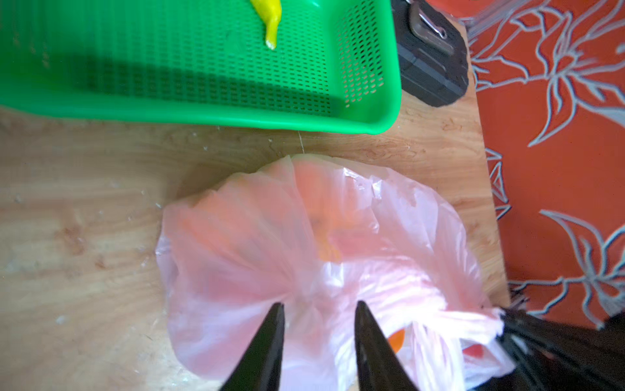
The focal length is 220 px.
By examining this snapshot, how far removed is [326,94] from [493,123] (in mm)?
582

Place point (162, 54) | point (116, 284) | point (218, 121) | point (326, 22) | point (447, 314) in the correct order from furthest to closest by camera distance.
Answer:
point (326, 22) > point (162, 54) > point (116, 284) > point (218, 121) > point (447, 314)

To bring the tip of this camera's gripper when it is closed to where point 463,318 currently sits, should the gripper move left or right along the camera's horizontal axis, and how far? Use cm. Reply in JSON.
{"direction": "right", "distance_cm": 9.9}

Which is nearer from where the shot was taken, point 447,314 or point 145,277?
point 447,314

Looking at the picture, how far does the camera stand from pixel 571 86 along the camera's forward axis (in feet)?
1.655

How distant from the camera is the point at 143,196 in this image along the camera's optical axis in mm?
221

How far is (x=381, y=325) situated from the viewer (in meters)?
0.129

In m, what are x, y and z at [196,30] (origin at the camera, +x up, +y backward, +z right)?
(0.174, -0.259, -0.143)

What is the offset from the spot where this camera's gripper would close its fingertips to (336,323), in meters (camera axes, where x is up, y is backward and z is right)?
(-0.020, -0.029, 0.012)

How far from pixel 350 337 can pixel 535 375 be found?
0.485 ft

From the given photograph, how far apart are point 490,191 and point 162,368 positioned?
0.720 meters

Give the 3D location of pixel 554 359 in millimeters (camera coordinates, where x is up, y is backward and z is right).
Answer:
(-118, -161, 175)

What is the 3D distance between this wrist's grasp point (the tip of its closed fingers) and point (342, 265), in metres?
0.044

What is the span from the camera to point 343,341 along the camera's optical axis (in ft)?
0.396

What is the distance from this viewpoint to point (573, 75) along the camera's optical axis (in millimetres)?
500

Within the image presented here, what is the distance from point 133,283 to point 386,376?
0.821 feet

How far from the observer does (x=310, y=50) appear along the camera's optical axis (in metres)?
0.333

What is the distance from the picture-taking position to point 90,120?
210 mm

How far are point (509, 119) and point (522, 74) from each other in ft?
0.354

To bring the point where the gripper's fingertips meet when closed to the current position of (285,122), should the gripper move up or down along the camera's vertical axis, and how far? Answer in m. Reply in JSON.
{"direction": "up", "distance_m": 0.107}

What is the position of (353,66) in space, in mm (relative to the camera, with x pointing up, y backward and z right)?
(169, -326, 53)

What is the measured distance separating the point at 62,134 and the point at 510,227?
2.935 feet

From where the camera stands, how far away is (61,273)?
0.189 m

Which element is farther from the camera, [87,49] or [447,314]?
[87,49]

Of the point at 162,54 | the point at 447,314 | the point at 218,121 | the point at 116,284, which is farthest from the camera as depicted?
the point at 162,54

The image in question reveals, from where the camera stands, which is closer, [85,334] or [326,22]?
[85,334]

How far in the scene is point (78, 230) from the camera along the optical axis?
196mm
